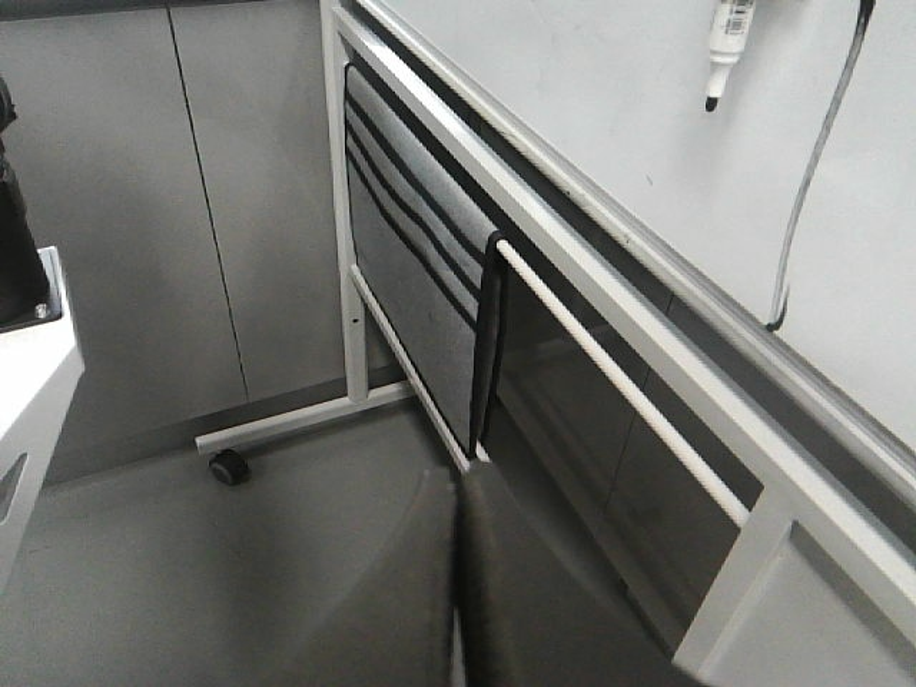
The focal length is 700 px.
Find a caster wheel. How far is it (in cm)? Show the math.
Pixel: (231, 468)
Edges: (216, 455), (242, 481)
Span in pixels = √((242 - 216)² + (481 - 455)²) = 37 px
Real span ≈ 6.6 cm
Depth = focal length × real span / span in pixels = 700 × 6.6 / 37 = 124.9 cm
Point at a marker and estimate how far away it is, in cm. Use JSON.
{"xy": [730, 29], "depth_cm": 30.3}
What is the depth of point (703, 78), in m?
0.33
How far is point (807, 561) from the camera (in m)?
0.35
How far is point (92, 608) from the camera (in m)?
1.09
